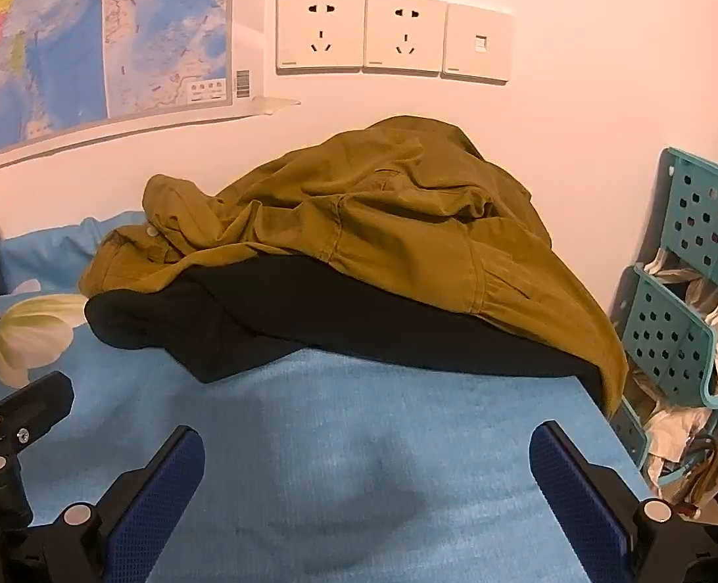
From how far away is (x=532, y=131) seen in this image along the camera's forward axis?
0.44 meters

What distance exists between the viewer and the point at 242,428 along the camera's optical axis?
0.771 ft

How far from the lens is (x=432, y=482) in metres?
0.21

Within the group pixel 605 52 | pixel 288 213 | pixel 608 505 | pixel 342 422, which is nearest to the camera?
pixel 608 505

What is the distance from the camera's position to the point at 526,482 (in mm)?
205

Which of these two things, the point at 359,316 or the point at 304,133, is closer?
the point at 359,316

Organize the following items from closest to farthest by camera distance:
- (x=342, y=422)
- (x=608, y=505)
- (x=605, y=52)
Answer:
(x=608, y=505) → (x=342, y=422) → (x=605, y=52)

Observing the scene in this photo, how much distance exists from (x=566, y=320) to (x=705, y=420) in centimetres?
68.0

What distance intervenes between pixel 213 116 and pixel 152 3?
141 millimetres

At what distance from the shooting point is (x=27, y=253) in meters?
0.36

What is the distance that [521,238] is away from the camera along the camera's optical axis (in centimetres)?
31.8

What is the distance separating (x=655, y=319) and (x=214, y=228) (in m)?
0.66

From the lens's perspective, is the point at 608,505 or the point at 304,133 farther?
the point at 304,133

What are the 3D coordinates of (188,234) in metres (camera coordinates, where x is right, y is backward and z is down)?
(-0.138, -0.308, -0.048)

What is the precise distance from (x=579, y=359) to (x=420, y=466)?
5.83 inches

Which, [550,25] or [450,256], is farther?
[550,25]

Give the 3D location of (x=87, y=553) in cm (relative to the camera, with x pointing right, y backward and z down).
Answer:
(-5.0, -5.0, 4.7)

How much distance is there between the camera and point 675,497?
58.0 centimetres

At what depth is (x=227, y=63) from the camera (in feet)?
1.11

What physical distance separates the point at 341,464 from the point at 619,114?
55.5 cm

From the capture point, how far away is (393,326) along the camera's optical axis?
273 millimetres

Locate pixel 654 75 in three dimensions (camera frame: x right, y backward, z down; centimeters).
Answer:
(42.1, -40.7, -32.2)

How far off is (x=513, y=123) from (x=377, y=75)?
17.6cm
